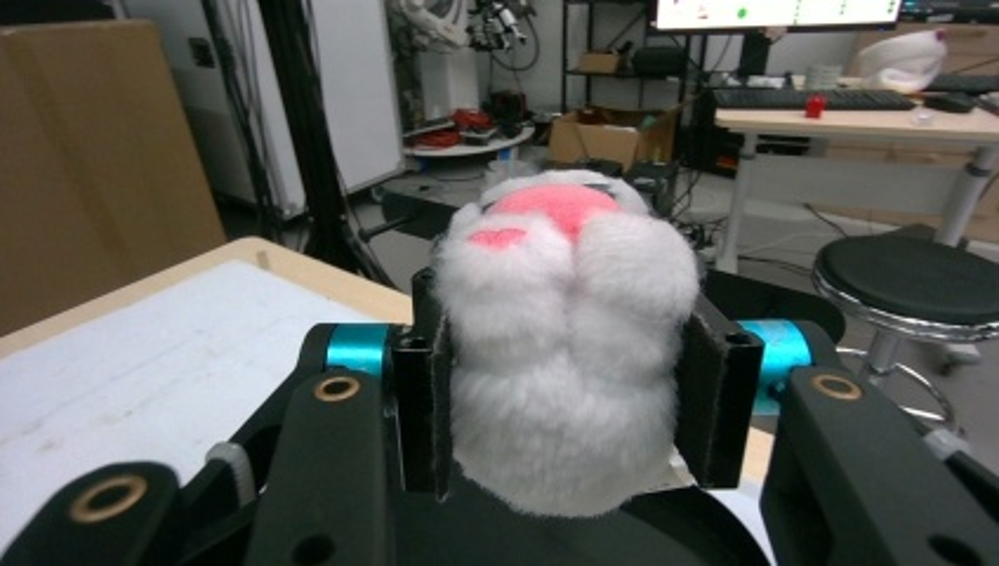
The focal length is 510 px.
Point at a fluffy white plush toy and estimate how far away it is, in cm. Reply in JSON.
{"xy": [566, 272], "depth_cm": 8.7}
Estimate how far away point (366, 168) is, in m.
2.461
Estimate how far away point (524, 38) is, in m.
2.951
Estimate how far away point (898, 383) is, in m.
1.211
